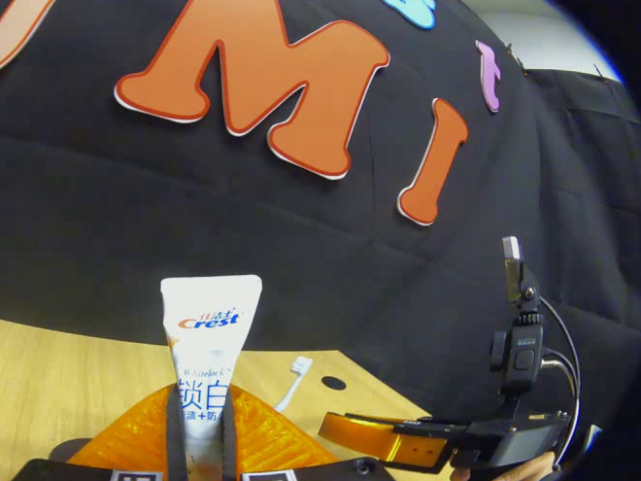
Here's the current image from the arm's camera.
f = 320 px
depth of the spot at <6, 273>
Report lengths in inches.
Roughly 10.5 inches.
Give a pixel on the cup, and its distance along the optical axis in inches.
Not visible.
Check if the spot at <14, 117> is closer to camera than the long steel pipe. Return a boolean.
Not in the image.
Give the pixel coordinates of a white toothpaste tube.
<209, 332>
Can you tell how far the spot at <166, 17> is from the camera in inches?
Roughly 10.6 inches.
